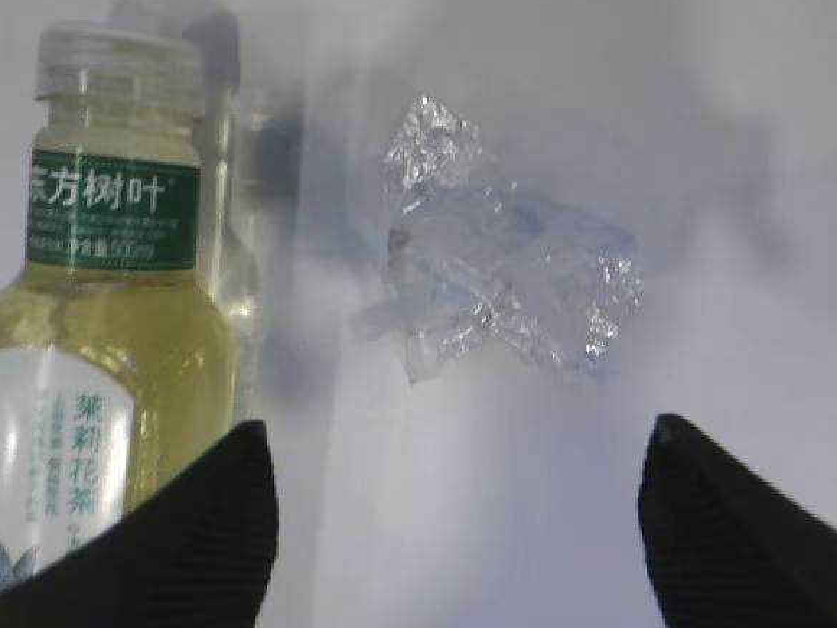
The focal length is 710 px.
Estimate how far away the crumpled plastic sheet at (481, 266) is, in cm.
22.7
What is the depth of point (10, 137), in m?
0.219
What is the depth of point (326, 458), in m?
0.230
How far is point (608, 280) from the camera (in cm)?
22.4
